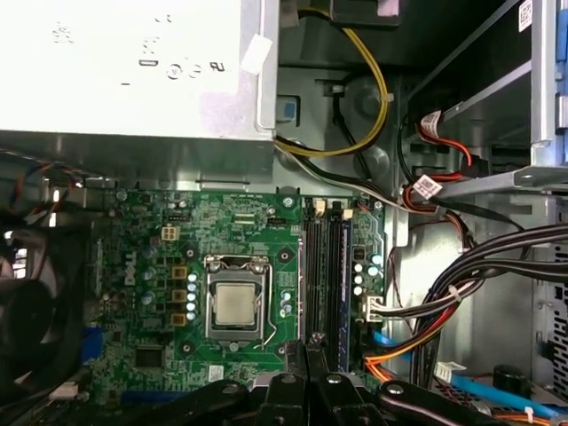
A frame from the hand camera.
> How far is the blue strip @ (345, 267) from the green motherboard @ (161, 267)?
Around 14.5 cm.
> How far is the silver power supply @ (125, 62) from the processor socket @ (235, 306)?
Around 18.9 cm.
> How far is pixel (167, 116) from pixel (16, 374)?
Around 14.9 cm.
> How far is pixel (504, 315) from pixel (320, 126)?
Around 23.1 cm.
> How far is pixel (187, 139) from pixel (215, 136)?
Around 1.3 cm.
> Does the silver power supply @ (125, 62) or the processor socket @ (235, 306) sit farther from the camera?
The processor socket.
